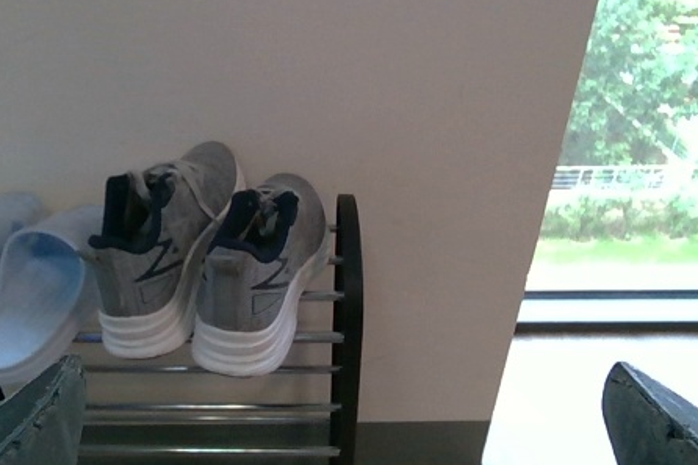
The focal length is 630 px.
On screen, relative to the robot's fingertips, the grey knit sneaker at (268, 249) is higher.
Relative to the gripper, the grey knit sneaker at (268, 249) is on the left.
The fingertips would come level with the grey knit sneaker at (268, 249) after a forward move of 31.5 cm.
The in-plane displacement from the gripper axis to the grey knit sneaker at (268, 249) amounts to 2.8 cm to the left and 16.7 cm down.
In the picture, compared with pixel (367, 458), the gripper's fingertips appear higher.
